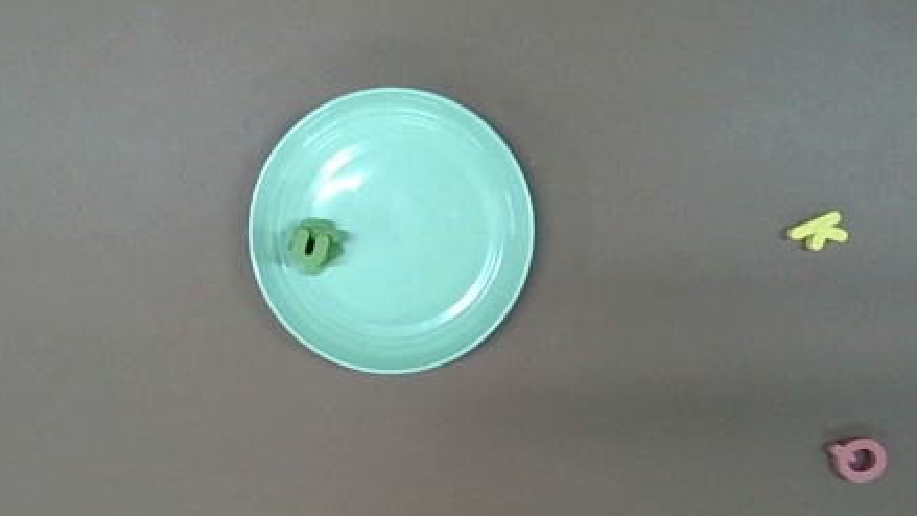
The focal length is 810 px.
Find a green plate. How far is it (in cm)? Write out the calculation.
Location: (400, 166)
Endpoints: (291, 130), (492, 331)
Span in the image = sqrt((492 - 291)^2 + (331 - 130)^2) = 284 px
Physical span ≈ 19.9 cm
Distance = focal length * physical span / span in the image = 810 * 19.9 / 284 = 56.8 cm
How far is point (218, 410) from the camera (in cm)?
62.6
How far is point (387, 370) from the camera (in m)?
0.58
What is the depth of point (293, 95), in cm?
58.3
